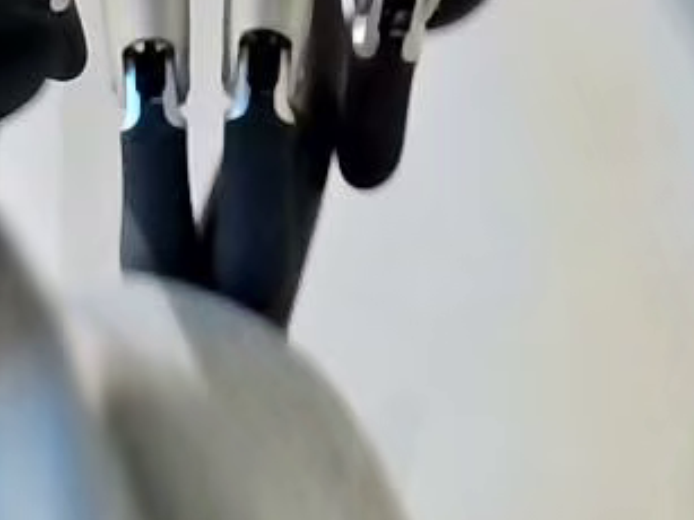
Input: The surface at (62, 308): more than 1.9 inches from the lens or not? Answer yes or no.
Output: Yes
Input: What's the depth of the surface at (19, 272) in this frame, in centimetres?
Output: 6.6
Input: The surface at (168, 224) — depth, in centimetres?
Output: 11.3
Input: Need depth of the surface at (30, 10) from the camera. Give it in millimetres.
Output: 55
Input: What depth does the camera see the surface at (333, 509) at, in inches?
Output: 3.2
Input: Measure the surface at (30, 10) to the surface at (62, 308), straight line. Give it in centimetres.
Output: 3.0
